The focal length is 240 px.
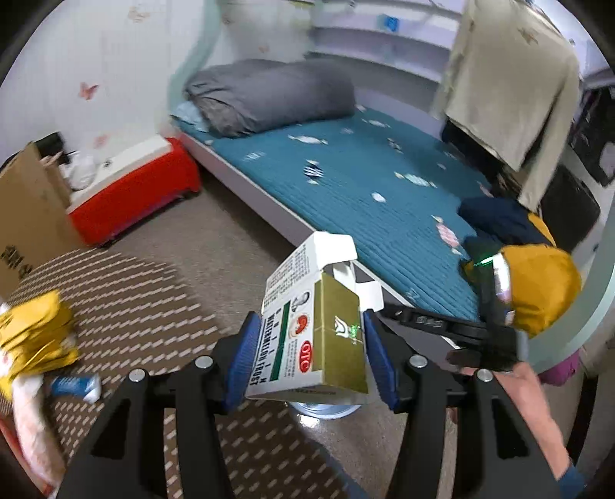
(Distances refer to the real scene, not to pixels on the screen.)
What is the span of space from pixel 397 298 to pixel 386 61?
1.467m

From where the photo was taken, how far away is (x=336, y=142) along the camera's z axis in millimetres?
982

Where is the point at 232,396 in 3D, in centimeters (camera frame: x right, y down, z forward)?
(-2.5, 4.6, 6.5)

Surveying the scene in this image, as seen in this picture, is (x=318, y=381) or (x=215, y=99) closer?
(x=318, y=381)

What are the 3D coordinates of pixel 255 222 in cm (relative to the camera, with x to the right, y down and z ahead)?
(-28.3, -17.5, 120.6)

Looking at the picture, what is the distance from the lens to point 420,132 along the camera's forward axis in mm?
1229

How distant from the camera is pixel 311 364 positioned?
0.256 feet

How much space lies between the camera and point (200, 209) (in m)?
1.245

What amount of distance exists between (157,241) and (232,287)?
54.8 centimetres

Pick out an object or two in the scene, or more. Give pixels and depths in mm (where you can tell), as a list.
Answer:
- green-and-gold medicine box (311, 333): 87 mm
- tabletop (127, 308)

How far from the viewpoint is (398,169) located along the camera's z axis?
0.876 m

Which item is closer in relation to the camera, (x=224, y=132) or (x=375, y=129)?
(x=224, y=132)

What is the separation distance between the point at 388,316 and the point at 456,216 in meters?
0.661

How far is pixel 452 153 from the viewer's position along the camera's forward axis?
43.06 inches

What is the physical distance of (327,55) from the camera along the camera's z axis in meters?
1.334

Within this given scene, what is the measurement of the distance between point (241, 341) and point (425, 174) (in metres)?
1.015

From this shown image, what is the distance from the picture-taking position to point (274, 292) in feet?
0.431

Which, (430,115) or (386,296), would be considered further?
(430,115)
